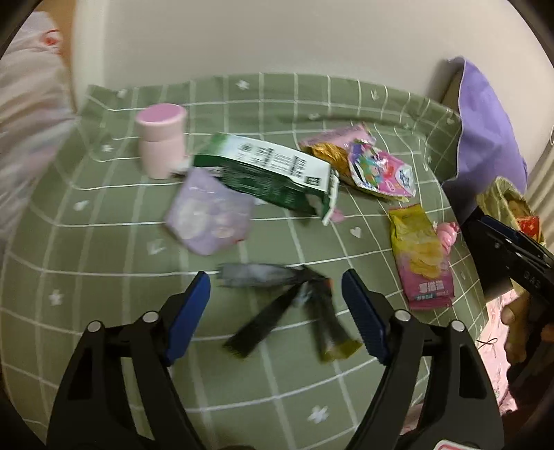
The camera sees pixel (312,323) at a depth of 5.6 inches.
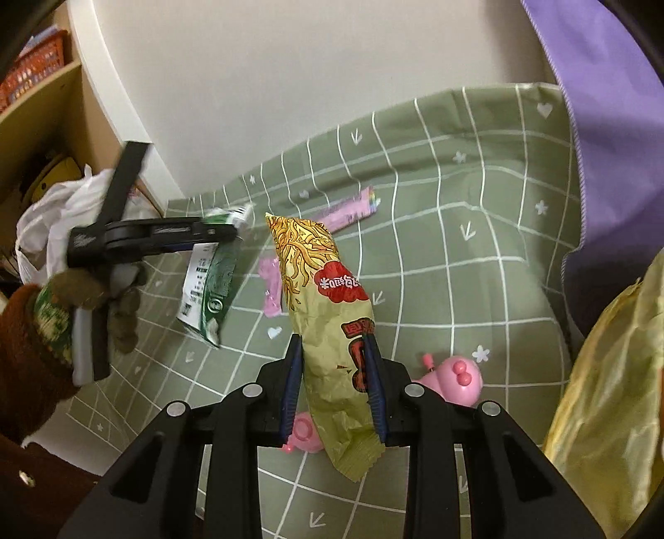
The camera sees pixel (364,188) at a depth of 10.5 inches.
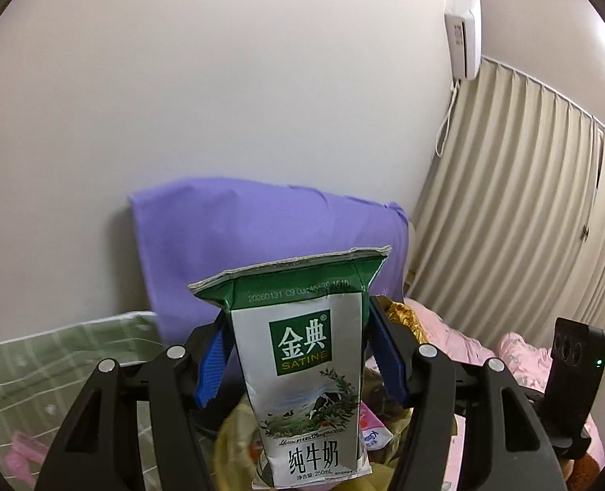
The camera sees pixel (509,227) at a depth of 51.6 inches.
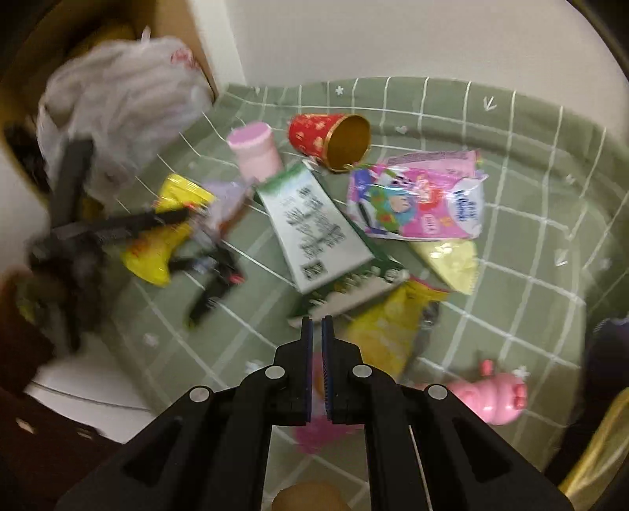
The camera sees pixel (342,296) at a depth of 6.1 inches.
